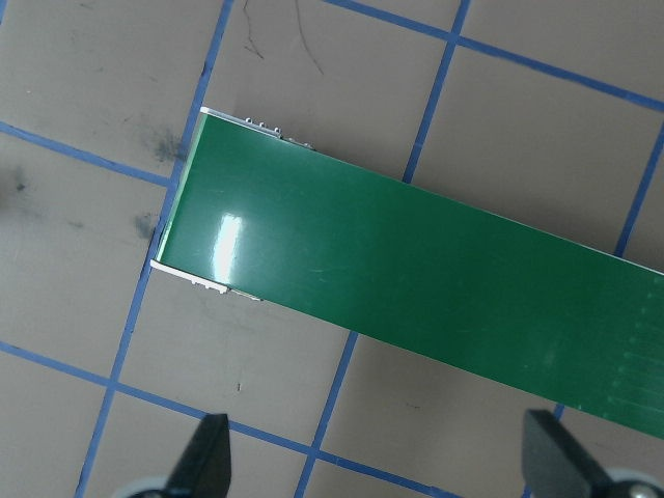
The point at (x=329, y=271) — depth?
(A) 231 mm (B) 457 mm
(B) 457 mm
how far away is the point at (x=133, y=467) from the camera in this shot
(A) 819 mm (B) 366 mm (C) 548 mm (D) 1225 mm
(C) 548 mm
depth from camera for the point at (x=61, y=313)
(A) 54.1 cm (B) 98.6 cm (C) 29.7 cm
(A) 54.1 cm
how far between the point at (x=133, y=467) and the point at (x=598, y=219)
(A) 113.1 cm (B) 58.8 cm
(B) 58.8 cm
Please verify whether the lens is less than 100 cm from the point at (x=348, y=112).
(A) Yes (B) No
(A) Yes
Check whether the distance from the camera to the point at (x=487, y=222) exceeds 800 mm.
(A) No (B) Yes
(A) No
